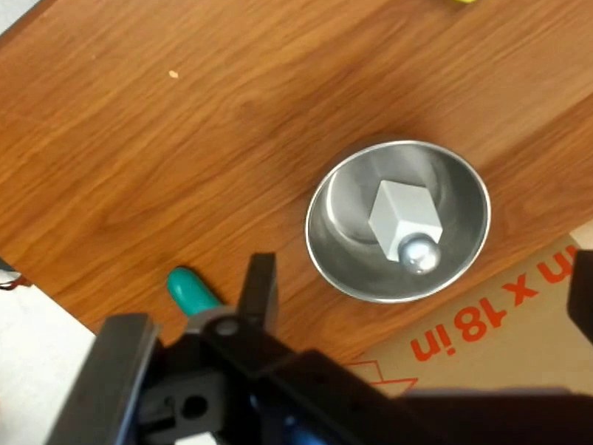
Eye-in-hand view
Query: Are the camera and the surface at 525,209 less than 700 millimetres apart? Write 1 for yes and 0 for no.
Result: 1
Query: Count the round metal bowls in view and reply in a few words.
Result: One metal bowl.
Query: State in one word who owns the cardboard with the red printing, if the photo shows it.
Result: Unknown
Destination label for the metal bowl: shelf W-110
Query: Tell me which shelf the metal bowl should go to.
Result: The metal bowl should go to shelf W-110.
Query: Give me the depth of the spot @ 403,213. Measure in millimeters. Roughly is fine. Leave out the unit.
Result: 341
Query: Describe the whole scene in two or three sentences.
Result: A shiny metal bowl holding a pale block and a small silvery ball sits on a wood-grain surface. A piece of cardboard with red printing is at the lower right, and a green object lies at the lower left. Dark gripper parts cover much of the bottom edge.
